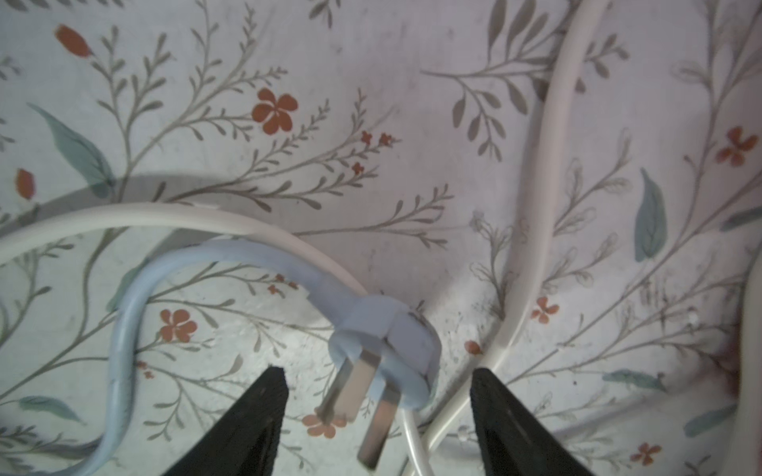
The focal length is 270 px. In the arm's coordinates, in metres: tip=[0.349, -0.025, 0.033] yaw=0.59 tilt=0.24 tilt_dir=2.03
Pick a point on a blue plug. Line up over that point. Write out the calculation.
Blue plug: pixel (387, 350)
Going straight down, the gripper lands at: (379, 384)
Gap right in the image ≈ 0.002 m
Gap up in the image ≈ 0.023 m
Image right, in the arm's axes = (cos(yaw), sin(yaw)) = (cos(0.59), sin(0.59)) = (0.831, 0.556)
Image up, in the arm's axes = (-sin(yaw), cos(yaw)) = (-0.556, 0.831)
Move = gap right * image right + gap up * image up = 0.002 * (0.831, 0.556) + 0.023 * (-0.556, 0.831) = (-0.011, 0.020) m
Goal = tip + move = (0.349, -0.025) + (-0.011, 0.020) = (0.338, -0.005) m
Distance to move = sqrt((-0.011)^2 + 0.020^2) = 0.023 m
Lined up before moving (within 0.02 m)? 0.023 >= 0.02, so no
